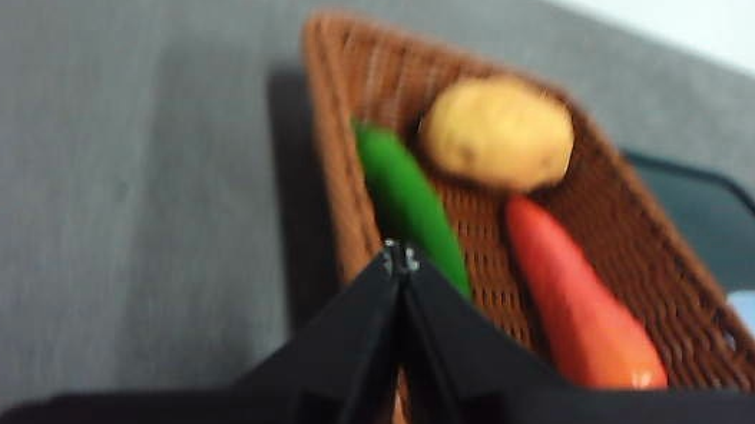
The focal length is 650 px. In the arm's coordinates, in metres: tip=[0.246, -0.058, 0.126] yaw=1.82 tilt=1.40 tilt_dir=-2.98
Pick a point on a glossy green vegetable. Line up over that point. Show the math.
Glossy green vegetable: at (411, 205)
Where the gripper would land: below the image
Offset right in the image: about 0.043 m
Offset up in the image: about 0.135 m
Image right, in the arm's axes = (cos(yaw), sin(yaw)) = (cos(1.82), sin(1.82)) = (-0.247, 0.969)
Image up, in the arm's axes = (-sin(yaw), cos(yaw)) = (-0.969, -0.247)
Move = offset right * image right + offset up * image up = 0.043 * (-0.247, 0.969) + 0.135 * (-0.969, -0.247) = (-0.141, 0.008) m
Target = tip + move = (0.246, -0.058) + (-0.141, 0.008) = (0.105, -0.050) m
Distance to move = sqrt((-0.141)^2 + 0.008^2) = 0.141 m
Lined up before moving (within 0.02 m)? 0.141 >= 0.02, so no
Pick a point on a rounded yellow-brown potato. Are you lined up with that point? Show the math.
Rounded yellow-brown potato: at (497, 135)
Where the gripper would land: below the image
Offset right in the image: about 0.085 m
Offset up in the image: about 0.196 m
Image right, in the arm's axes = (cos(yaw), sin(yaw)) = (cos(1.82), sin(1.82)) = (-0.247, 0.969)
Image up, in the arm's axes = (-sin(yaw), cos(yaw)) = (-0.969, -0.247)
Move = offset right * image right + offset up * image up = 0.085 * (-0.247, 0.969) + 0.196 * (-0.969, -0.247) = (-0.211, 0.034) m
Target = tip + move = (0.246, -0.058) + (-0.211, 0.034) = (0.035, -0.024) m
Distance to move = sqrt((-0.211)^2 + 0.034^2) = 0.214 m
Lined up (within 0.02 m)? 0.214 >= 0.02, so no
